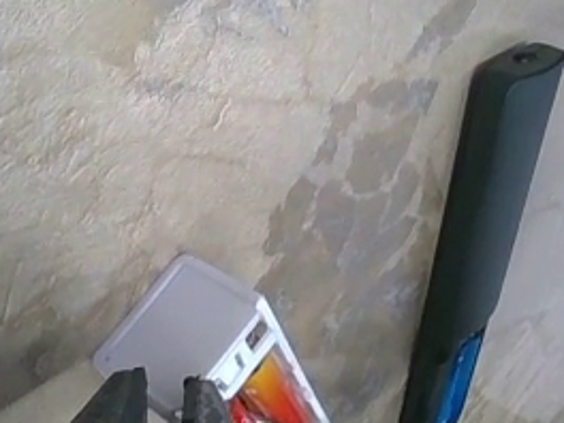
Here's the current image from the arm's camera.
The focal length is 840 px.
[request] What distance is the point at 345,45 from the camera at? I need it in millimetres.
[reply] 184 mm or so.
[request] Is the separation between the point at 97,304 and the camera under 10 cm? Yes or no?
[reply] No.
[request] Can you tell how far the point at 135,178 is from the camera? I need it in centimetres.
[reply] Roughly 14.6 cm.
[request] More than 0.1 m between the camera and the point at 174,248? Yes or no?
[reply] Yes.
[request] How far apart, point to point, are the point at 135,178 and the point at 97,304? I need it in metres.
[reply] That's roughly 0.025 m.
